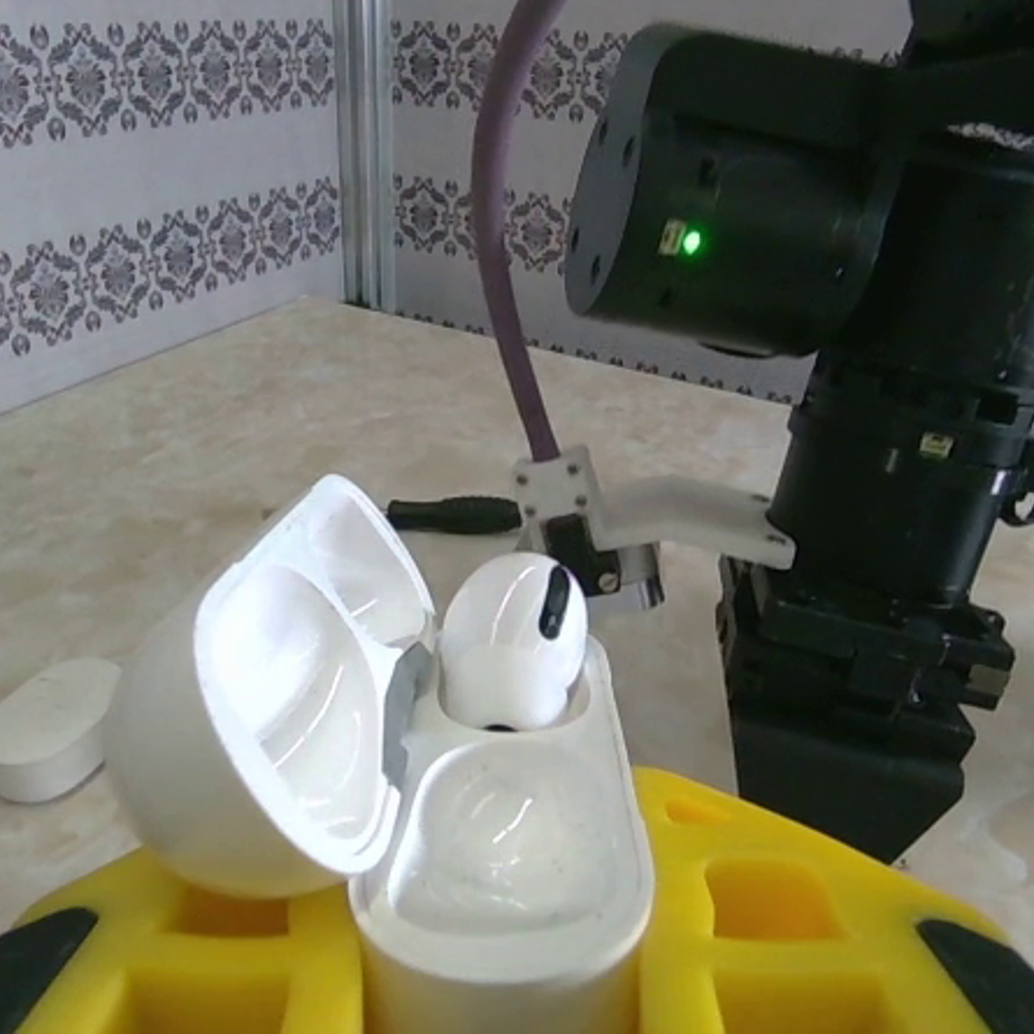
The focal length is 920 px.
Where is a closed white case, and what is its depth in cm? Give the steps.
Location: (47, 728)
Opposite edges: (22, 684), (92, 776)
Span in pixels = sqrt((92 - 22)^2 + (776 - 684)^2) = 116 px
Real span ≈ 4.6 cm
Distance = focal length * real span / span in pixels = 920 * 4.6 / 116 = 36.5 cm
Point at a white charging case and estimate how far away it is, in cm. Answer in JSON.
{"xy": [500, 849], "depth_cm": 6.7}
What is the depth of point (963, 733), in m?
0.227
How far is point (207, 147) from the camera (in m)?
0.721
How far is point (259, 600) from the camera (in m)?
0.070
